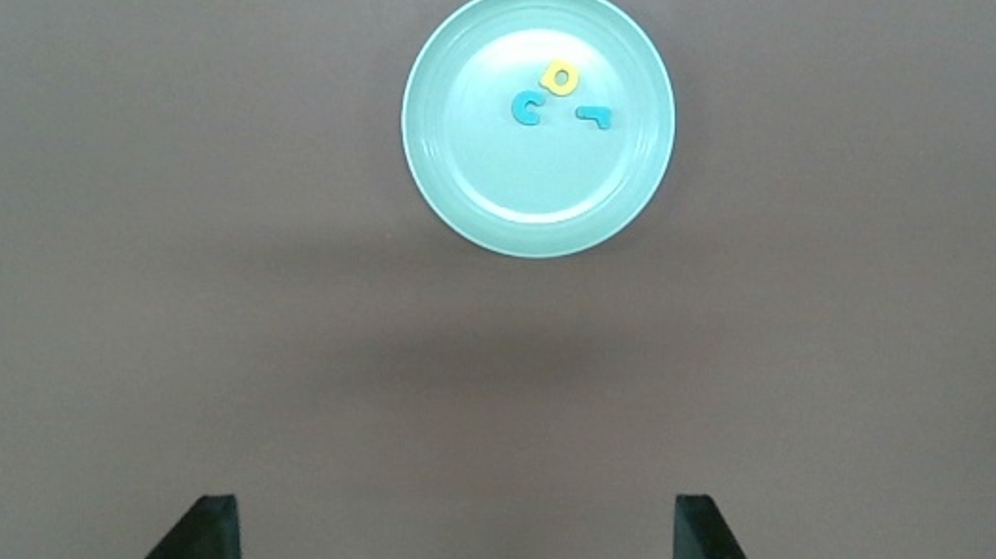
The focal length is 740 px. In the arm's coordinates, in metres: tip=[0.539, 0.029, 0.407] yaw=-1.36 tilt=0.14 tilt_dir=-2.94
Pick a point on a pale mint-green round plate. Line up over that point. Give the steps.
Pale mint-green round plate: at (540, 96)
Going straight down, the gripper lands at: (492, 193)
Error right in the image ≈ 0.037 m
Error up in the image ≈ 0.073 m
Image right, in the arm's axes = (cos(yaw), sin(yaw)) = (cos(-1.36), sin(-1.36)) = (0.209, -0.978)
Image up, in the arm's axes = (-sin(yaw), cos(yaw)) = (0.978, 0.209)
Move = error right × image right + error up × image up = 0.037 × (0.209, -0.978) + 0.073 × (0.978, 0.209) = (0.079, -0.021) m
Goal = tip + move = (0.539, 0.029) + (0.079, -0.021) = (0.618, 0.008) m
Length of the move = √(0.079² + (-0.021)²) = 0.082 m
Lined up before the move (within 0.02 m)? 0.082 ≥ 0.02, so no
